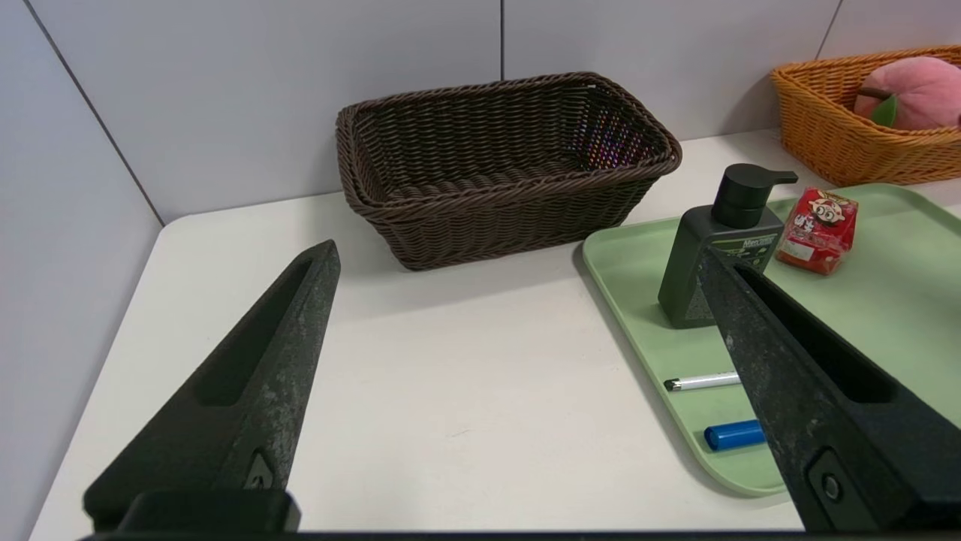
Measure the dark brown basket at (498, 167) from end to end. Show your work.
Real span: about 29.2 cm
Opposite edges: (345, 193), (673, 137)
Span in pixels = sqrt((673 - 345)^2 + (193 - 137)^2) = 333 px
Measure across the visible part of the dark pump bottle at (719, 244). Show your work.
Real span: about 6.9 cm
Opposite edges: (676, 232), (768, 259)
Span in pixels = sqrt((768 - 676)^2 + (259 - 232)^2) = 96 px
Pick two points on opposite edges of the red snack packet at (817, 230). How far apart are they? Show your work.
Real span: about 6.0 cm
Opposite edges: (787, 220), (852, 243)
Span in pixels = sqrt((852 - 787)^2 + (243 - 220)^2) = 69 px
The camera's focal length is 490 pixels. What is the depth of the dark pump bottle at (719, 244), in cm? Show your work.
Depth = focal length * real span / span in pixels = 490 * 6.9 / 96 = 35.2 cm
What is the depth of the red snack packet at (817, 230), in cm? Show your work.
Depth = focal length * real span / span in pixels = 490 * 6.0 / 69 = 42.6 cm
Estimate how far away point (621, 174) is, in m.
0.398
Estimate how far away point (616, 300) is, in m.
0.424
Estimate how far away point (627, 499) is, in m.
0.303
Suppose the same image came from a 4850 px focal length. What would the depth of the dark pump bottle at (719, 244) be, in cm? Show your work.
Depth = focal length * real span / span in pixels = 4850 * 6.9 / 96 = 348.6 cm
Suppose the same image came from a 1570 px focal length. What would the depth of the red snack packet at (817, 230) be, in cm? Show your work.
Depth = focal length * real span / span in pixels = 1570 * 6.0 / 69 = 136.5 cm
